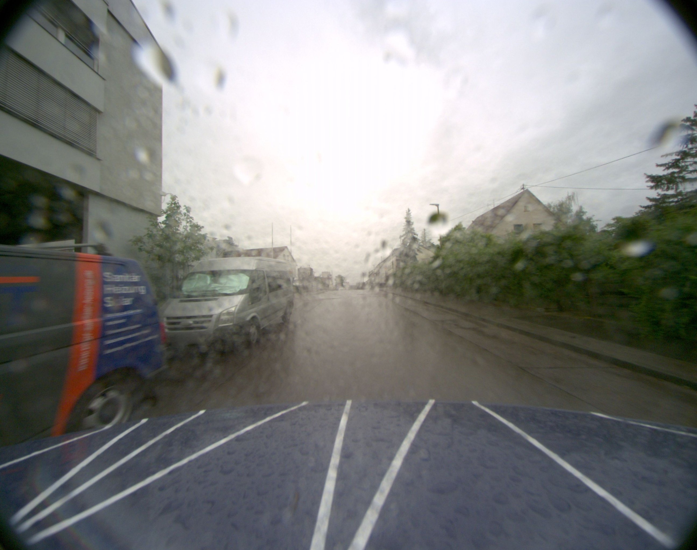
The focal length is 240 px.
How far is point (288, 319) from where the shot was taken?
8891 mm

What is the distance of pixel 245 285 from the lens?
6024 mm

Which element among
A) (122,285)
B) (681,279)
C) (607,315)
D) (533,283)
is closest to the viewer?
(122,285)

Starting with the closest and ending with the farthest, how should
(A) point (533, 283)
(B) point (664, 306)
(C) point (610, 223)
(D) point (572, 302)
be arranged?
(B) point (664, 306) → (D) point (572, 302) → (A) point (533, 283) → (C) point (610, 223)

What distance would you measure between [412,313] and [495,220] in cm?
2340

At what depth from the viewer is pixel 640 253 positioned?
505 cm

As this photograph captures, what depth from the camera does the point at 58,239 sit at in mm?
13918

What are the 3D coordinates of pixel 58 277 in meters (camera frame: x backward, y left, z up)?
(-2.14, 2.55, 0.01)

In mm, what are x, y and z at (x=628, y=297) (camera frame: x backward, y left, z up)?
(-5694, -6470, -456)

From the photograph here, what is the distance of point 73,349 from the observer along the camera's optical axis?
2.11m

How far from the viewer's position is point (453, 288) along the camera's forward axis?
1468 centimetres

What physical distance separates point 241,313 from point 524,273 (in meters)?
9.52

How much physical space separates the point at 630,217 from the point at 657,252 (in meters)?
37.4

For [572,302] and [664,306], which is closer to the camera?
[664,306]

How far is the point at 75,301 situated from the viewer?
2.23 m

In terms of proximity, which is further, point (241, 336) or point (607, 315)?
point (607, 315)

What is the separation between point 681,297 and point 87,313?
28.9ft

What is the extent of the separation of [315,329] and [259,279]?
2.55 m

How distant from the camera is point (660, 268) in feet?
15.4

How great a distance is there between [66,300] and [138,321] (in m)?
0.72

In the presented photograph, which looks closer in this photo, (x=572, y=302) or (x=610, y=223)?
(x=572, y=302)

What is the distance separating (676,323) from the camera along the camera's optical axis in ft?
15.1

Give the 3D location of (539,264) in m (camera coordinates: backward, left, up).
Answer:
(-8.10, -6.27, 0.43)
